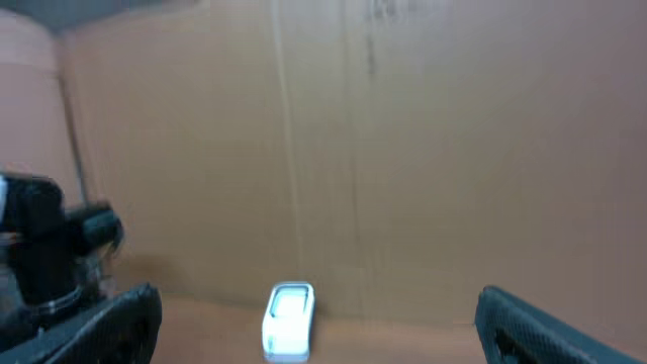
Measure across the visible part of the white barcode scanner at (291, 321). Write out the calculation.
Physical span ≈ 9.2 cm
Edge pixels: (264, 319), (310, 324)
Apparent span = √((310 − 264)² + (324 − 319)²) = 46 px
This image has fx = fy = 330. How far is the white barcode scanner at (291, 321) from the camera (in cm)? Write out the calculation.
Distance = focal length × physical span ÷ apparent span = 330 × 9.2 ÷ 46 = 66.0 cm
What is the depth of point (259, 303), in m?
0.811
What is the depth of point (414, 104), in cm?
60.9
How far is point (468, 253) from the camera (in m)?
0.618
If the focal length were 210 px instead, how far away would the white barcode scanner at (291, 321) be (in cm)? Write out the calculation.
Distance = focal length × physical span ÷ apparent span = 210 × 9.2 ÷ 46 = 42.0 cm
